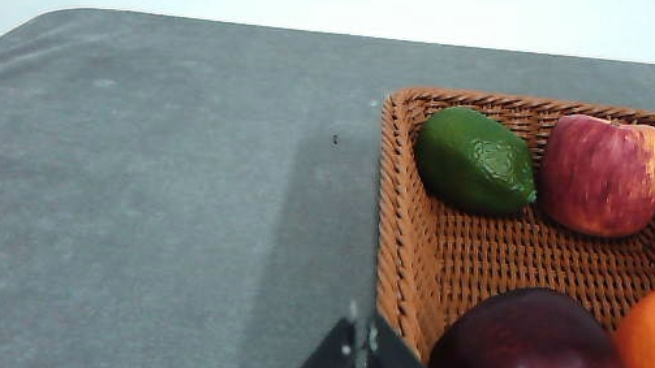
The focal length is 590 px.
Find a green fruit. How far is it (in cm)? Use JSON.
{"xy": [473, 163], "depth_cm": 35.0}
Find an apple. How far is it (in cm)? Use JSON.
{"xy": [528, 362], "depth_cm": 19.7}
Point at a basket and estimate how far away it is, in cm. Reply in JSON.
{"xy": [447, 258], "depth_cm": 33.3}
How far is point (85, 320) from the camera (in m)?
0.284
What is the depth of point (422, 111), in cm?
40.4
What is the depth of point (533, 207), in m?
0.387
